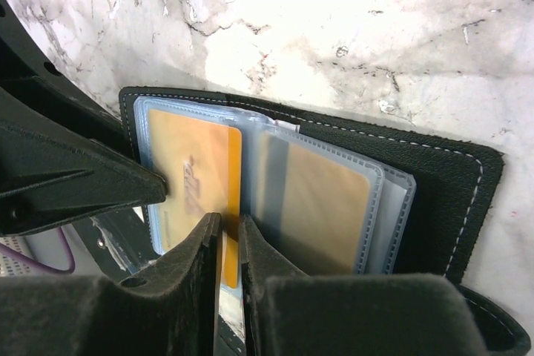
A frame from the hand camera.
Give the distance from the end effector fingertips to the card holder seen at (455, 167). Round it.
~9cm.

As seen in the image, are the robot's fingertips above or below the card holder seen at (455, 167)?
Below.

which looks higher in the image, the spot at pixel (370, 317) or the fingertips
The fingertips.

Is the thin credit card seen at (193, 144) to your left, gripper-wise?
Yes.

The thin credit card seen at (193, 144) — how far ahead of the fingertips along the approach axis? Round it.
~2cm.

